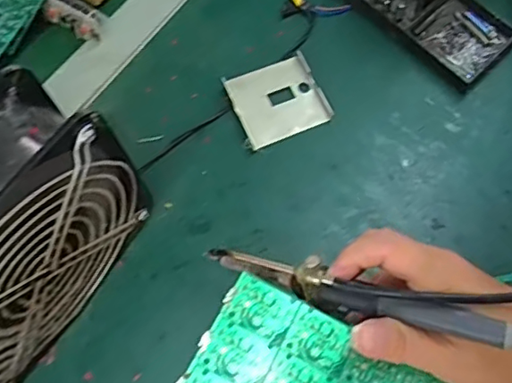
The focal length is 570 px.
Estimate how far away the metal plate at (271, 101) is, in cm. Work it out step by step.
Opposite edges: (237, 117), (318, 84)
Actual size ≈ 7.0 cm
Size in pixels = √((318 − 237)² + (117 − 84)²) = 87 px
Depth = focal length × actual size / size in pixels = 570 × 7.0 / 87 = 45.9 cm
